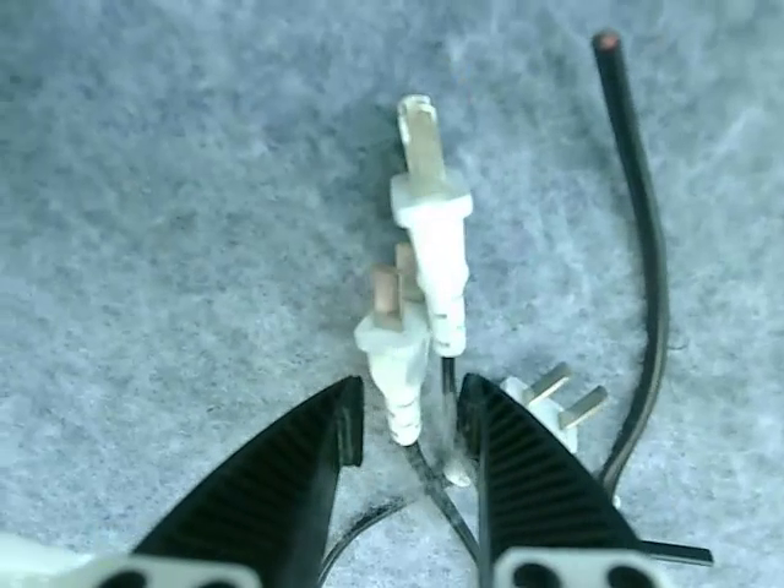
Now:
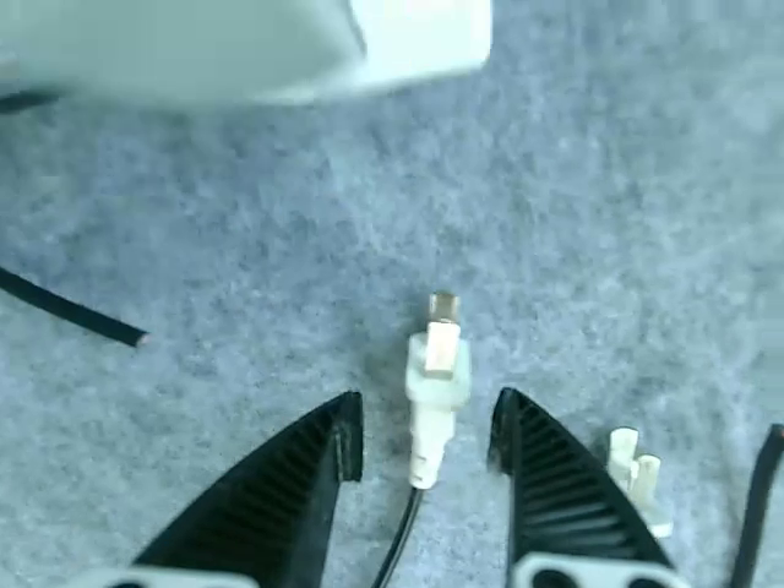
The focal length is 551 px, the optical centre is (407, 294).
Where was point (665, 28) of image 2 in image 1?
out of view
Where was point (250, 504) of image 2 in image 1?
on the gripper
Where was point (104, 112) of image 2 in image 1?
out of view
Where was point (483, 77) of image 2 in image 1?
out of view
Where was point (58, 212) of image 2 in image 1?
out of view
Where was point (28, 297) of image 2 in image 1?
out of view
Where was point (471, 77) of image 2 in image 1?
out of view
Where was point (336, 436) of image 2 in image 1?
on the gripper
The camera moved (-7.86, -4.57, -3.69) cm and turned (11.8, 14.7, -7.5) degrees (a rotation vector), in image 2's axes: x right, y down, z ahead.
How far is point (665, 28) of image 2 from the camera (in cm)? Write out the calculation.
In image 1: out of view, so can't triangulate
Estimated depth ≈ 11.7 cm
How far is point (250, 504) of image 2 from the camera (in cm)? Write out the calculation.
In image 1: it moves with the camera, so can't triangulate
Estimated depth ≈ 9.0 cm
